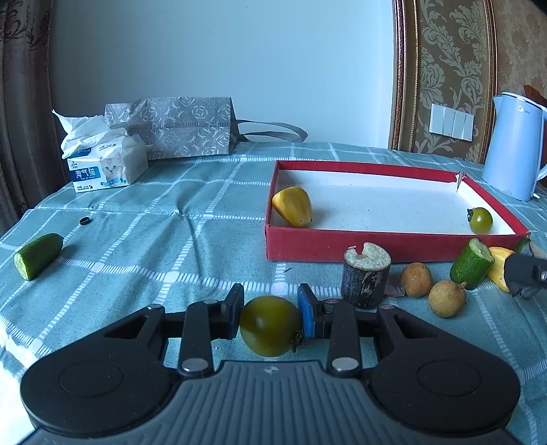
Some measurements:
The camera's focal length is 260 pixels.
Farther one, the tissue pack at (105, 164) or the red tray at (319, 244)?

tissue pack

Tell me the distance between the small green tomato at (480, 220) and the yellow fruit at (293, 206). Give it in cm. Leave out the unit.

23.0

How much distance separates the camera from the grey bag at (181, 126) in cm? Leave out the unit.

46.4

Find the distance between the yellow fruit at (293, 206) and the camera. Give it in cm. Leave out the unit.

24.0

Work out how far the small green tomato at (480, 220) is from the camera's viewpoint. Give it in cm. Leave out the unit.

23.0

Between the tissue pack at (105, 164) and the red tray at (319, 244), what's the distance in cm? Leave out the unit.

36.6

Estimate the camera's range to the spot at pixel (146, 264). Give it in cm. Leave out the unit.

21.1

